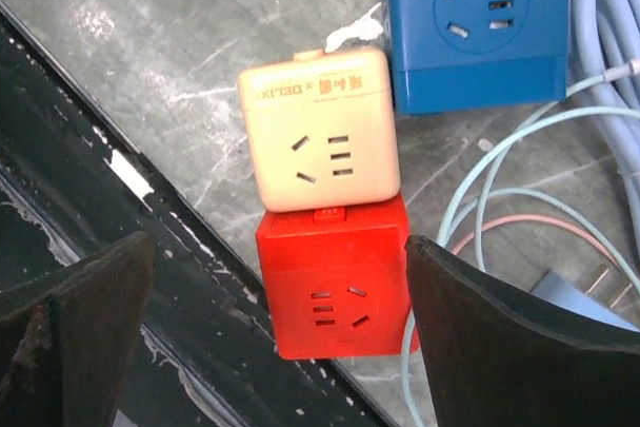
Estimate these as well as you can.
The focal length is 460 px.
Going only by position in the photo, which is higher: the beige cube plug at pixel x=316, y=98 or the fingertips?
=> the beige cube plug at pixel x=316, y=98
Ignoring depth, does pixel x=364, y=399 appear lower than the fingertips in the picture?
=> yes
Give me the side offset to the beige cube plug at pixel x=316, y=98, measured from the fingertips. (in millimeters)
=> right: 13 millimeters
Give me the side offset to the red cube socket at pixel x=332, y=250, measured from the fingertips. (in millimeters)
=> right: 19 millimeters
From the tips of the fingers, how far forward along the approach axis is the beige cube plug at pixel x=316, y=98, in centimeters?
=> 5.0 centimeters
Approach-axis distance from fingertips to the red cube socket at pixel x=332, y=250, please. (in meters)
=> 0.011 meters
